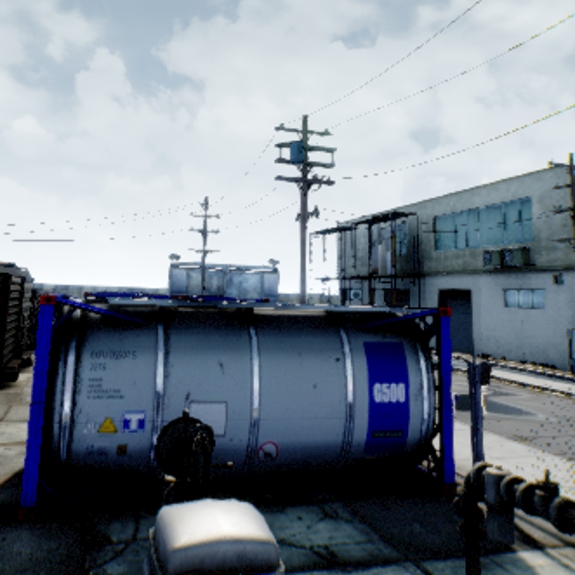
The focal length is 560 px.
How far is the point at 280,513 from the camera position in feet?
28.9

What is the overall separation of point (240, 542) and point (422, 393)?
20.5 feet

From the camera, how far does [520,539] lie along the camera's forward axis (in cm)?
851

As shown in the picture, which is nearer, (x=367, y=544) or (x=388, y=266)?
(x=367, y=544)

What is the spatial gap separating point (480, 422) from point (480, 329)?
1004 inches

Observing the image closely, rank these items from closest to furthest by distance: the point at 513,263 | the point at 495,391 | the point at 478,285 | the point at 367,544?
1. the point at 367,544
2. the point at 495,391
3. the point at 513,263
4. the point at 478,285

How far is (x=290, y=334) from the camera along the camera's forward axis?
9639 millimetres

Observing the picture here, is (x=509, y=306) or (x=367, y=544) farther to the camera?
(x=509, y=306)

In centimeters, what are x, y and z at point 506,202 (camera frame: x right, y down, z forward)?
(1215, -495, 3195)

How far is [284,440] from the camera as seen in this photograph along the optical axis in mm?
9410

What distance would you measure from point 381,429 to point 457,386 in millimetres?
15019

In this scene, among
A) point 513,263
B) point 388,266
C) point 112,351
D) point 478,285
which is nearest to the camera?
point 112,351

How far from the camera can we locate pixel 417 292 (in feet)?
133

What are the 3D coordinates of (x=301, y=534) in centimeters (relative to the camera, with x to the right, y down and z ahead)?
(14, 322, 815)

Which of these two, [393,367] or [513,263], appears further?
[513,263]

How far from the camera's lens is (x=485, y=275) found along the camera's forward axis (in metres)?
33.8

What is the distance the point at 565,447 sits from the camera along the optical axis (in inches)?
582

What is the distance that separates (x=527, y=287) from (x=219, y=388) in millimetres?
25773

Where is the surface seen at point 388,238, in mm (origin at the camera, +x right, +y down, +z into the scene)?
(6757, -3515, 38665)

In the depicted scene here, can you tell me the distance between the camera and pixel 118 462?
8652 millimetres

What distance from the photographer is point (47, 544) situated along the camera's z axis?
286 inches

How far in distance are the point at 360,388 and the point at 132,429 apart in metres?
3.73

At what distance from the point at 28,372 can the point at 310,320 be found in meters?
14.8
